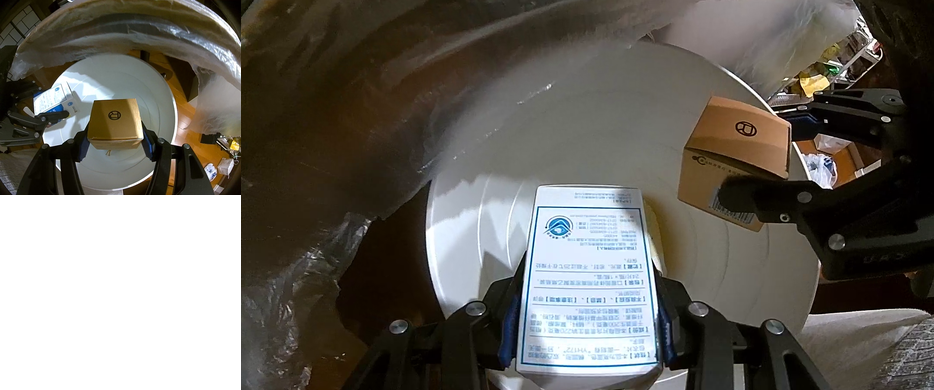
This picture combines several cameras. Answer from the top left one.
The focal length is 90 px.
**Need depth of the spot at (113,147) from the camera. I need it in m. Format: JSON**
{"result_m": 0.103}

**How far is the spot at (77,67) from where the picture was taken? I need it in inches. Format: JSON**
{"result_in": 7.7}

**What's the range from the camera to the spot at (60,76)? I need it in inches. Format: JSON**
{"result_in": 7.3}

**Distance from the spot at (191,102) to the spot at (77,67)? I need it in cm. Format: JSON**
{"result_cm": 110.8}

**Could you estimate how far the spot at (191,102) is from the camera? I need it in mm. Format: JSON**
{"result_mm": 787}

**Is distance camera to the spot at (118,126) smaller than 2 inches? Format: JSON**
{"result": false}

